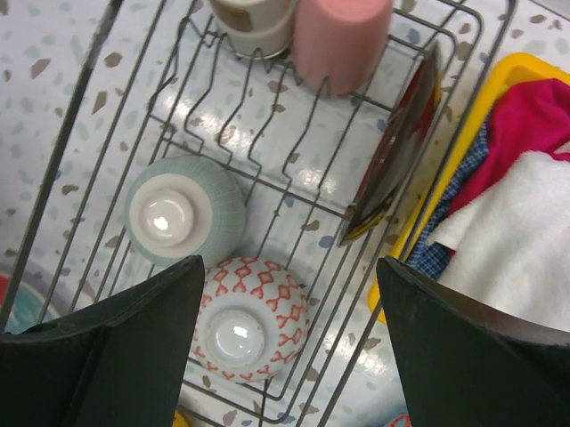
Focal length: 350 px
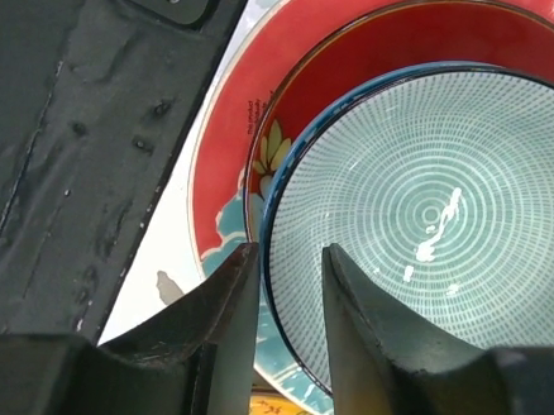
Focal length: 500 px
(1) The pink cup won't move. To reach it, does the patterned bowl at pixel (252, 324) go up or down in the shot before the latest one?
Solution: up
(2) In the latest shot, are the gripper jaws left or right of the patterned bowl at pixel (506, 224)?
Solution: left
